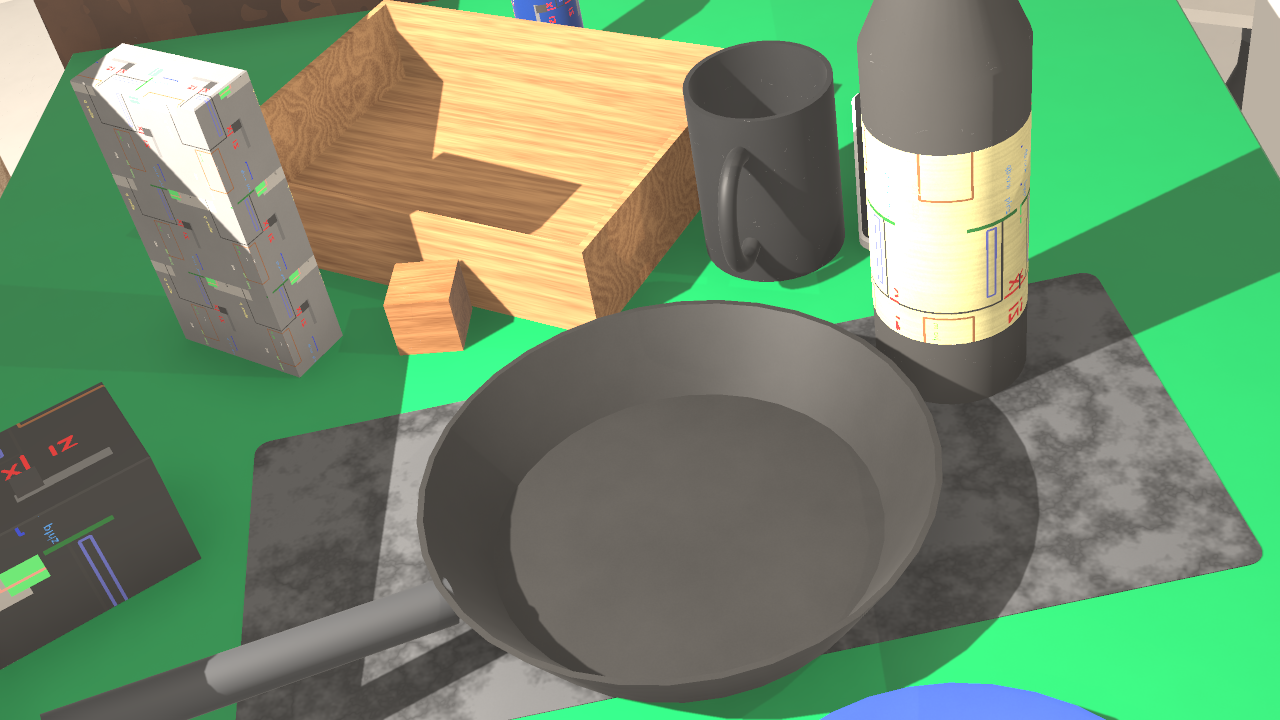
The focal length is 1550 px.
The range from the camera to the mug at pixel (766, 159) is 0.813 m.
From the look of it, the box at pixel (210, 204) is 0.798 m from the camera.
The Euclidean distance from the box at pixel (210, 204) to the mug at pixel (766, 159) measures 0.289 m.
The z-distance from the camera to the bin at pixel (492, 156) is 1.001 m.
Of pixel (933, 47) and pixel (314, 120), the more remote from the camera is pixel (314, 120).
Along the camera's viewing axis, the pan at pixel (638, 514) is 0.744 m out.
Seen from the camera, pixel (357, 550) lies at a depth of 0.760 m.
